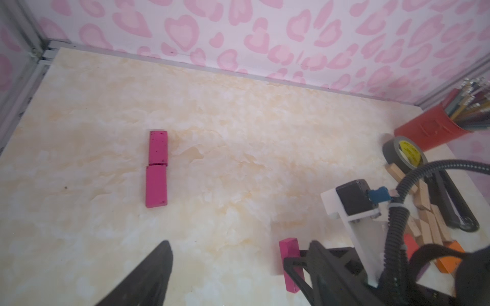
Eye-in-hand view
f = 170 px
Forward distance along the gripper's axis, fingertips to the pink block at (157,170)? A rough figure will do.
about 17 centimeters
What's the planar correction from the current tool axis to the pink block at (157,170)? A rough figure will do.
13 centimeters left and 6 centimeters down
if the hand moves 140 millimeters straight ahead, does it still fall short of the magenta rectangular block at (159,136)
yes
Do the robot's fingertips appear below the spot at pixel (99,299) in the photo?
no
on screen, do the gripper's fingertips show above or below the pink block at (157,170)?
below
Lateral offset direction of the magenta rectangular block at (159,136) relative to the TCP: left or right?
left
